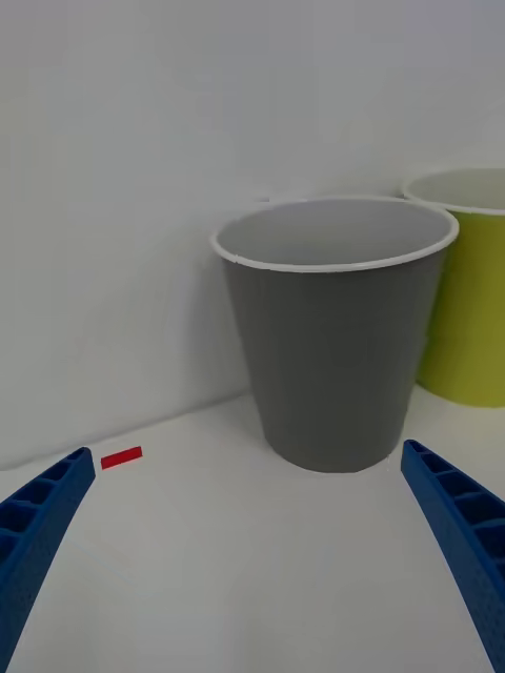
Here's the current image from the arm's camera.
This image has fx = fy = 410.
[INFO] distance from camera to pixel (255, 212): 426 mm
[INFO] pixel (125, 506) distance from lens: 399 mm
[INFO] farthest of pixel (321, 174) and the gray bin seen at (335, 337): pixel (321, 174)
[INFO] true distance pixel (255, 212) to the gray bin seen at (335, 337): 180 mm
[INFO] camera depth of pixel (435, 31): 432 mm
[INFO] farther item, pixel (202, 638) vs pixel (404, 357): pixel (404, 357)
[INFO] depth at pixel (154, 87): 363 mm
